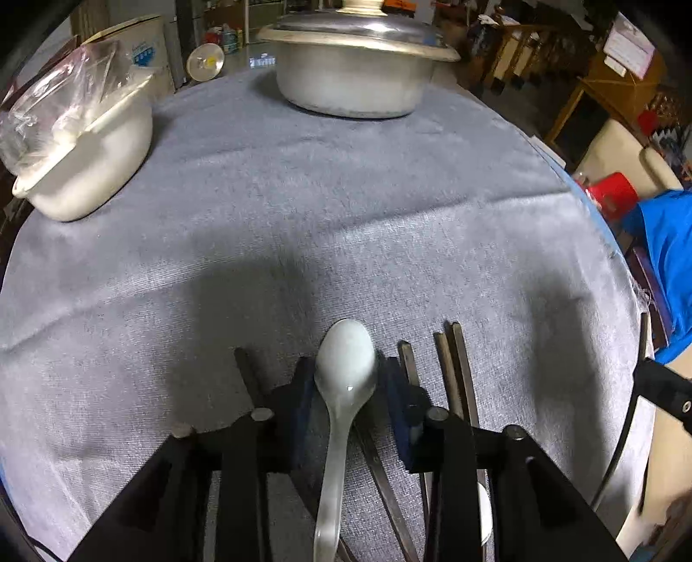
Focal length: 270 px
From the surface at <392, 304> to the surface at <325, 297> it is 0.037 m.
Of the surface at <452, 148> and the surface at <296, 246>, the one nearer the lens is the surface at <296, 246>.
Between the surface at <447, 320> and the surface at <391, 451>, the nearer to the camera turns out to be the surface at <391, 451>.
Relative to the camera, the surface at <325, 297> sits at a depth of 0.145 m.
Comparing how far the surface at <307, 402> and the surface at <392, 304> are from the camera, the farther is the surface at <392, 304>.
distance from the surface at <307, 402> to the surface at <447, 320> is roughly 0.096 m
